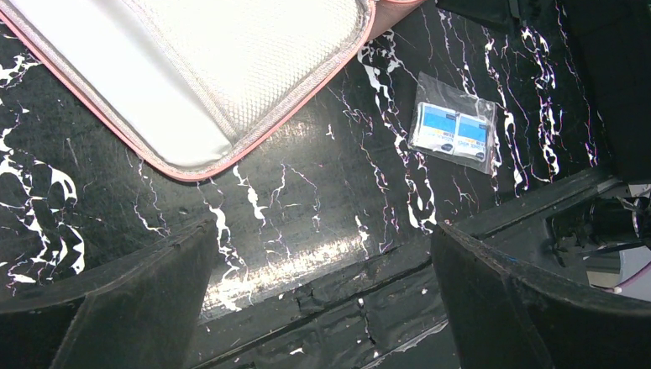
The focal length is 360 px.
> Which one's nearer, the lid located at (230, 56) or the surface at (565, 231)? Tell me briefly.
The lid located at (230, 56), it seems.
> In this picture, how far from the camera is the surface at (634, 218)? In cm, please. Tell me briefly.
It's 44.7 cm away.
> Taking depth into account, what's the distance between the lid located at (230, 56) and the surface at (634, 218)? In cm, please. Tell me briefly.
~51.0 cm
